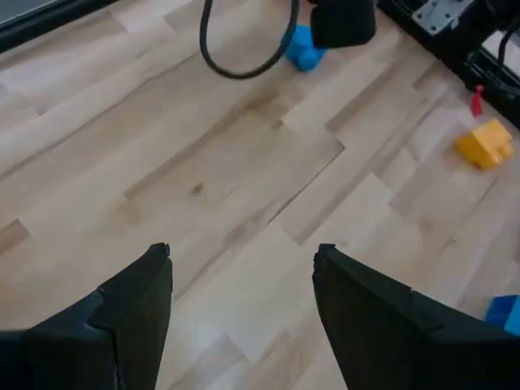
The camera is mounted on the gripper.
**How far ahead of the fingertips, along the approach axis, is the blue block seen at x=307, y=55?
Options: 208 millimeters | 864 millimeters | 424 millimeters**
424 millimeters

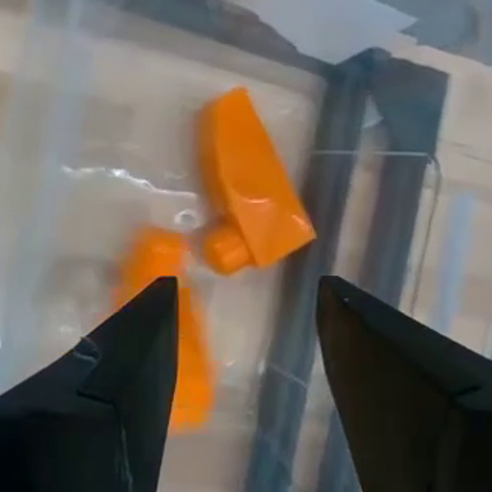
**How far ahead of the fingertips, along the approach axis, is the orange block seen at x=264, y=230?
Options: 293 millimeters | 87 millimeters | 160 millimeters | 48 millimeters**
160 millimeters

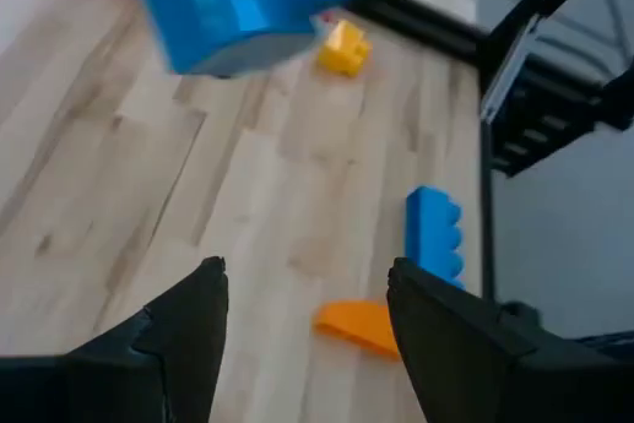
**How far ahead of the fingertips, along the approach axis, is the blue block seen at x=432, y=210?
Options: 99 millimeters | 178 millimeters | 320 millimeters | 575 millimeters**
320 millimeters

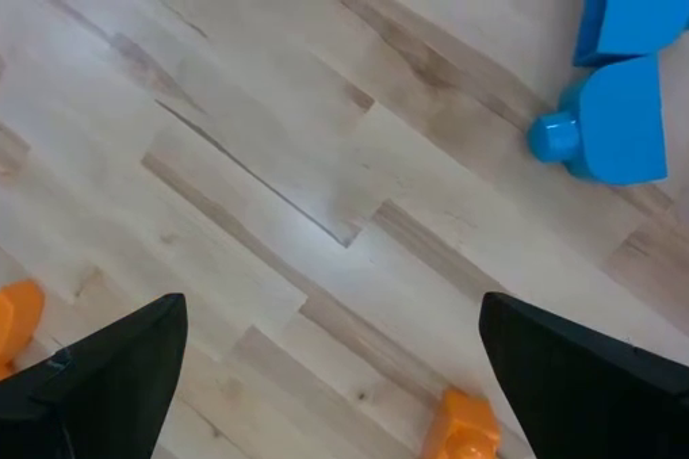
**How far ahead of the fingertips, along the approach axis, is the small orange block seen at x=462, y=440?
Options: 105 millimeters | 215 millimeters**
105 millimeters

